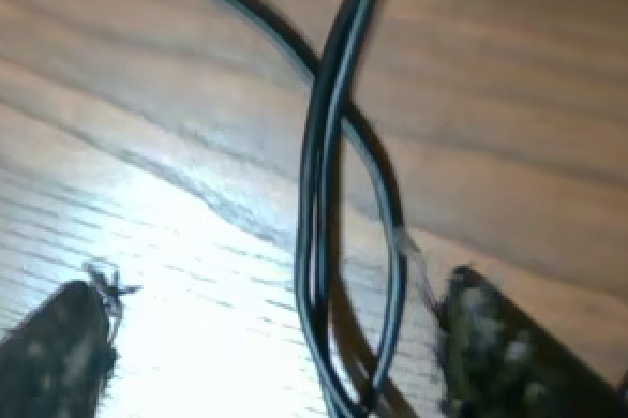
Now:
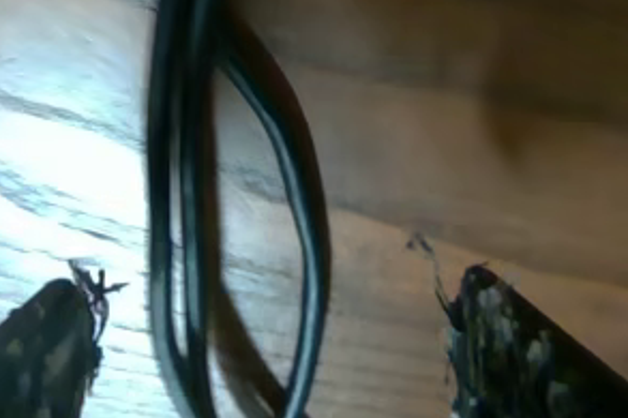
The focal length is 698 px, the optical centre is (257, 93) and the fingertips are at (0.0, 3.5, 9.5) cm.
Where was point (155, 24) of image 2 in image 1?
[309, 107]
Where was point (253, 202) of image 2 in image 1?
[361, 220]
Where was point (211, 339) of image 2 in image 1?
[330, 316]
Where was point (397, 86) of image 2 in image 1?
[451, 149]
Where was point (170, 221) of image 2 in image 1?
[309, 230]
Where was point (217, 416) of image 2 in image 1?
[335, 376]
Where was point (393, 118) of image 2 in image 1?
[449, 168]
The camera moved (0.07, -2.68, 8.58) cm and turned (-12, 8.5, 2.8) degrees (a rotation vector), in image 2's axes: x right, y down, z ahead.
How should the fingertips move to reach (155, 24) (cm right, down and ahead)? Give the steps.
In image 1: (309, 107)
Lens distortion: small
Without the rotation = (309, 107) rotated by (12, -8.5, -2.8) degrees = (202, -41)
Disparity in y = -41 - 24 = -65 px
Pixels from centre = -41 - 93 = -134 px
Depth = (focal length * move down - pixels from centre * move ahead) / disparity = (698 * (-2.68) - (-134) * 8.58) / (-65) = (-1870.64 - (-1149.72)) / (-65) = -720.92 / (-65) = 11.1 cm
Right of the camera = (x - centre x) * depth / focal length = (155 - 257) * 11.1 / 698 = -1.6 cm
Down from the camera = (y - centre y) * depth / focal length = (24 - 93) * 11.1 / 698 = -1.1 cm
Offset = (right, down, depth) - fingertips = (-1.6, -1.1, 11.1) - (0.0, 3.5, 9.5) = (-1.6, -4.6, 1.6) cm
Is that point where the fingertips would close? no
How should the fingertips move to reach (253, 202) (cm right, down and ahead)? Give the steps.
In image 1: (361, 220)
Lens distortion: small
Without the rotation = (361, 220) rotated by (12, -8.5, -2.8) degrees = (258, 69)
Disparity in y = 69 - 202 = -133 px
Pixels from centre = 69 - 93 = -24 px
Depth = (focal length * move down - pixels from centre * move ahead) / disparity = (698 * (-2.68) - (-24) * 8.58) / (-133) = (-1870.64 - (-205.92)) / (-133) = -1664.72 / (-133) = 12.5 cm
Right of the camera = (x - centre x) * depth / focal length = (253 - 257) * 12.5 / 698 = -0.1 cm
Down from the camera = (y - centre y) * depth / focal length = (202 - 93) * 12.5 / 698 = 2.0 cm
Offset = (right, down, depth) - fingertips = (-0.1, 2.0, 12.5) - (0.0, 3.5, 9.5) = (-0.1, -1.5, 3.0) cm
Is that point where the fingertips would close? no
